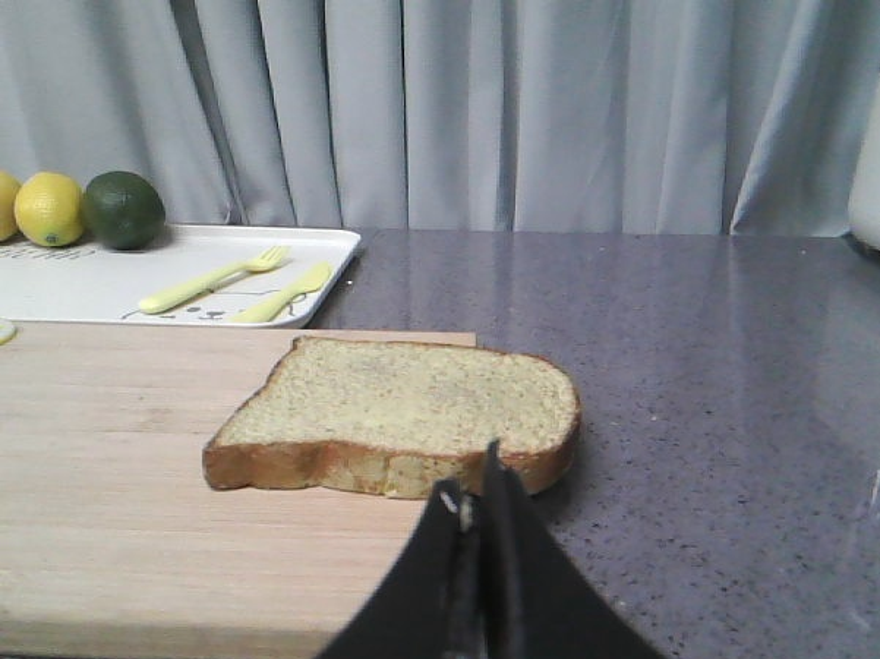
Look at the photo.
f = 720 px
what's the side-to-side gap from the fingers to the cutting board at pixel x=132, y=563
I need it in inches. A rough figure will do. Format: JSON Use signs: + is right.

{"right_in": -4}

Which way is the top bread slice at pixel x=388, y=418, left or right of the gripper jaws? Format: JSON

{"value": "left"}

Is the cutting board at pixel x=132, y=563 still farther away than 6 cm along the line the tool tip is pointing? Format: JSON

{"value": true}

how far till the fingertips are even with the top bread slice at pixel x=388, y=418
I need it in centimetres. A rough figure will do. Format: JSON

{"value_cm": 17}

